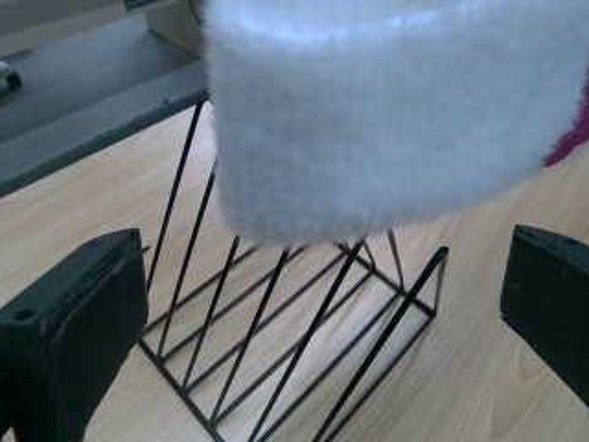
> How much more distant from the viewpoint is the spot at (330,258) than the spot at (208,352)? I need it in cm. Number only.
6.4
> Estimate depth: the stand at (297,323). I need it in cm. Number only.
32.9
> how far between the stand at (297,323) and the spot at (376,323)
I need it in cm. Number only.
6.6
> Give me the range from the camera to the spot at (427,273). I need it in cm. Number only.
16.2
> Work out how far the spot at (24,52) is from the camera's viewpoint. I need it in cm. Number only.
173.8
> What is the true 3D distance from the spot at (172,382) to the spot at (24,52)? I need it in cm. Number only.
202.9
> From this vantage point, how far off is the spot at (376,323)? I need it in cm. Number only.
33.3
